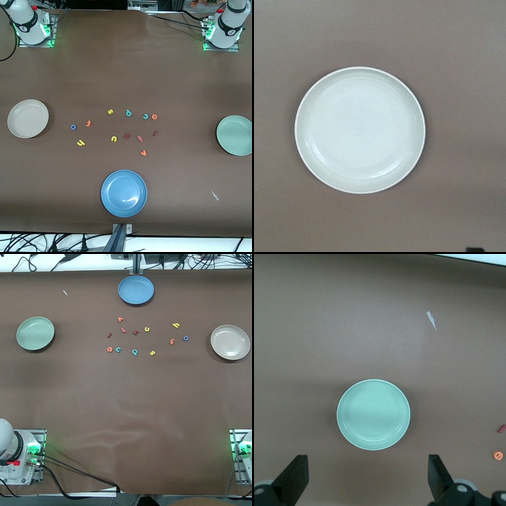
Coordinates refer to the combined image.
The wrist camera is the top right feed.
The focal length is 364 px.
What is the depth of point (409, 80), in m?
0.560
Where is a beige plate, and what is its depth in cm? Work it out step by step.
Location: (359, 128)
Opposite edges: (294, 130), (425, 130)
Size in pixels = 425 - 294 = 131 px
Actual size ≈ 20.0 cm
Distance from the camera = focal length * actual size / size in pixels = 364 * 20.0 / 131 = 55.6 cm
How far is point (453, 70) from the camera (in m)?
0.556
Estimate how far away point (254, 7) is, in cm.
53.8
